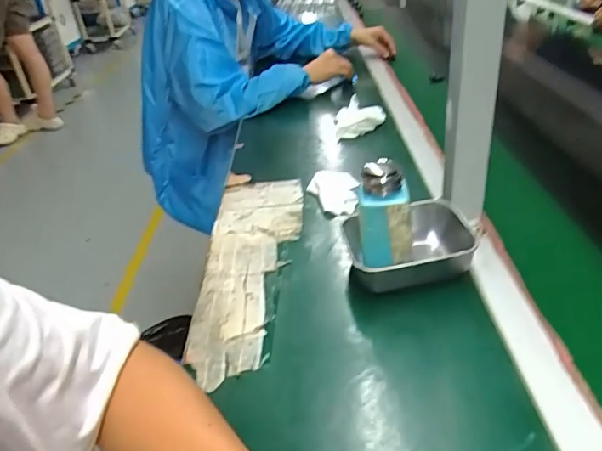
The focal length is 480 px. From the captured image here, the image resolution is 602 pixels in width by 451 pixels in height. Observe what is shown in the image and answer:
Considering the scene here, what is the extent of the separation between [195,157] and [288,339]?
728 millimetres

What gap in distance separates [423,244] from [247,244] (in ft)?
0.718

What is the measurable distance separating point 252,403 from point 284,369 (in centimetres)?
4.2

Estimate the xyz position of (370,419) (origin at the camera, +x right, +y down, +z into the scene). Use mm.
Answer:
(57, 156, 395)

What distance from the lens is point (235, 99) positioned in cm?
98.5

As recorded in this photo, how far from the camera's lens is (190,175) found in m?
1.145

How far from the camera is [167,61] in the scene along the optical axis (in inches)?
40.19

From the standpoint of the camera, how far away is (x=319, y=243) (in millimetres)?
594

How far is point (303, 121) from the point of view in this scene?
0.986m

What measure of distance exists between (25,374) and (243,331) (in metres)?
0.208

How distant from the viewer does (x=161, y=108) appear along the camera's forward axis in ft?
3.628

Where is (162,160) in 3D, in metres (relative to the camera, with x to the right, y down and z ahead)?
(-0.331, -0.159, 1.172)

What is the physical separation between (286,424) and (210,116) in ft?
2.402

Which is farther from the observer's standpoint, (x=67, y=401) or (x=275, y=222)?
(x=275, y=222)

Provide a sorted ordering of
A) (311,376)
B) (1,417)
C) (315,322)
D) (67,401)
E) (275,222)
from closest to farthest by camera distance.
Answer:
(1,417) < (67,401) < (311,376) < (315,322) < (275,222)

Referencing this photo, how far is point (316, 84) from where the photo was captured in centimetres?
109.3

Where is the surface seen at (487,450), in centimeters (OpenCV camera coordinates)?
(13.9, 16.6, 35.8)

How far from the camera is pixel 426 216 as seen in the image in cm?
55.9

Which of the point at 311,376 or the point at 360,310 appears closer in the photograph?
the point at 311,376

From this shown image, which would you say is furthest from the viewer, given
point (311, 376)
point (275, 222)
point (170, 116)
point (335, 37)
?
point (335, 37)

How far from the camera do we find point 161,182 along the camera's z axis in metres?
1.205

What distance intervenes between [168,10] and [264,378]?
0.803m

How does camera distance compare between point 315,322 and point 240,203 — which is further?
point 240,203
